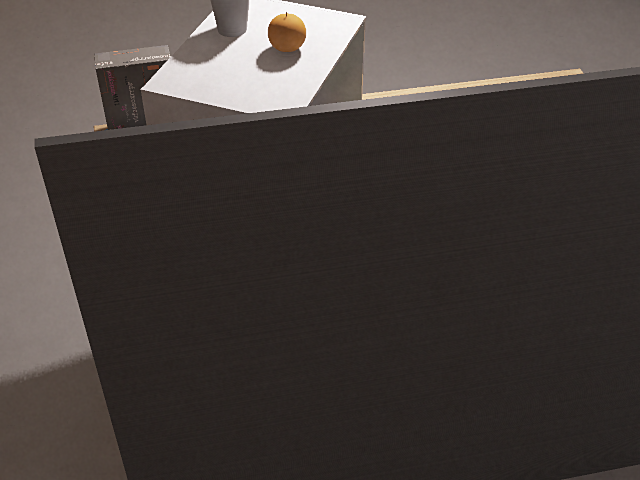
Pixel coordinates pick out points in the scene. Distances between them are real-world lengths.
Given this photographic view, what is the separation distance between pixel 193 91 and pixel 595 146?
2.438 ft

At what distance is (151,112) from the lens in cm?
168.0

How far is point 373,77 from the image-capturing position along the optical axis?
3.55 metres

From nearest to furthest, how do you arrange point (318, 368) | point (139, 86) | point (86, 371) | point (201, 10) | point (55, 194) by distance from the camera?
point (55, 194)
point (318, 368)
point (139, 86)
point (86, 371)
point (201, 10)

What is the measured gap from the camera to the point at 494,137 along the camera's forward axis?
4.472 ft

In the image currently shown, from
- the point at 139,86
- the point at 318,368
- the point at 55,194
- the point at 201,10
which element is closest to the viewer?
the point at 55,194

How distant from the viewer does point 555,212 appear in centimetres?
151.2

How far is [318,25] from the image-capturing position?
71.94 inches

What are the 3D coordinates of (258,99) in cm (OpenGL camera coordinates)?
(-11.6, 26.6, -162.7)

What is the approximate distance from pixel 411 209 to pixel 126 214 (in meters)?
0.46

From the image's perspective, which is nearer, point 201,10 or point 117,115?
point 117,115

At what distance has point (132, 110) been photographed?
1989 mm

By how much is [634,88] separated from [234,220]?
0.66 metres

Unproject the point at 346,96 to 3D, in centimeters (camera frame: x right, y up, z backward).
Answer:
(6.2, 33.4, -200.3)

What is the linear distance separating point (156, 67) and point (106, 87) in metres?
0.12

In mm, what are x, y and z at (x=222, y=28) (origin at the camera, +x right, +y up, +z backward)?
(-201, 437, -1780)

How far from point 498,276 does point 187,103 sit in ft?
2.19

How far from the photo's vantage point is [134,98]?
6.460 ft

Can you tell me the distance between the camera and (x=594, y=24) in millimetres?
3869

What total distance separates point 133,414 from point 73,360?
0.90 m

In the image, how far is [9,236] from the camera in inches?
112.19

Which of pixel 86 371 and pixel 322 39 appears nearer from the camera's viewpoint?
pixel 322 39
